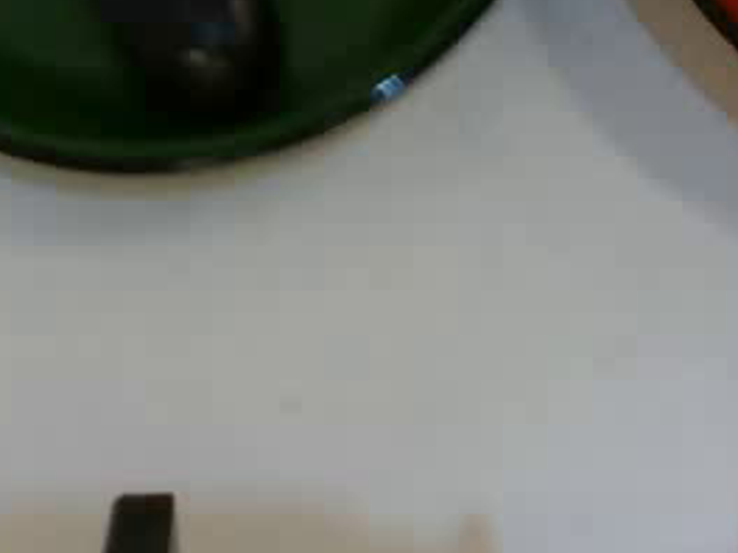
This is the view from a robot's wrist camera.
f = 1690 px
* **the spot at pixel x=610, y=439 camera range:** 42.9 centimeters
* **the spot at pixel x=135, y=303 depth:** 44.3 centimeters
* **camera depth of the spot at pixel x=552, y=490:** 42.8 centimeters
* **camera-to-spot at pixel x=440, y=244 distance:** 44.2 centimeters
* **depth reading for the spot at pixel x=239, y=236:** 44.5 centimeters
* **sensor-to-spot at pixel x=518, y=219 distance:** 44.2 centimeters
